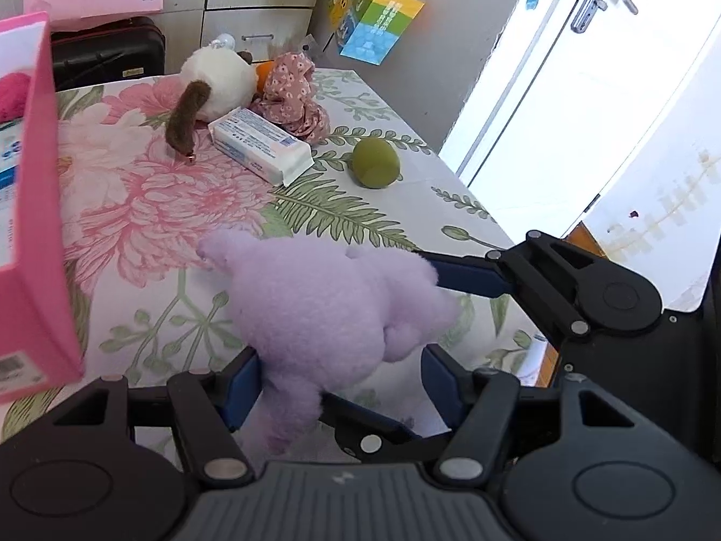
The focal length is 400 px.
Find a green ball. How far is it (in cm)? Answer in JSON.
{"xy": [375, 163], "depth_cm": 33.3}
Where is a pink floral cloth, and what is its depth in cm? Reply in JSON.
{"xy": [293, 94], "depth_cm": 30.9}
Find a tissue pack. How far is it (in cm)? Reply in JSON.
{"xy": [261, 145], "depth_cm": 31.5}
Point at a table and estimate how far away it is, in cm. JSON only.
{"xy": [390, 217], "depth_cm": 33.8}
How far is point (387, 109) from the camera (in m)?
0.467
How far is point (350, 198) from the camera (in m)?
0.340
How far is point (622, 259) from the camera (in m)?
1.313
